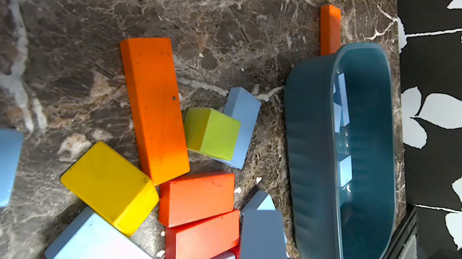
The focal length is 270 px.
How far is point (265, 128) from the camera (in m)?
0.28
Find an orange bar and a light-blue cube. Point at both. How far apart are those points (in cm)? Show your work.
Orange bar: at (148, 62), depth ≈ 17.3 cm
Light-blue cube: at (243, 106), depth ≈ 23.4 cm
Gap in the image plane ≈ 6.2 cm
Depth gap = 23.4 - 17.3 = 6.1 cm
Straight-line distance = sqrt(gap in the image plane^2 + depth gap^2) = sqrt(6.2^2 + 6.1^2) = 8.7 cm
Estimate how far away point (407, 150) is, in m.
0.68
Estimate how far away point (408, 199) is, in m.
0.70
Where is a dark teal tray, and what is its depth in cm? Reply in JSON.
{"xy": [325, 225], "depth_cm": 26.9}
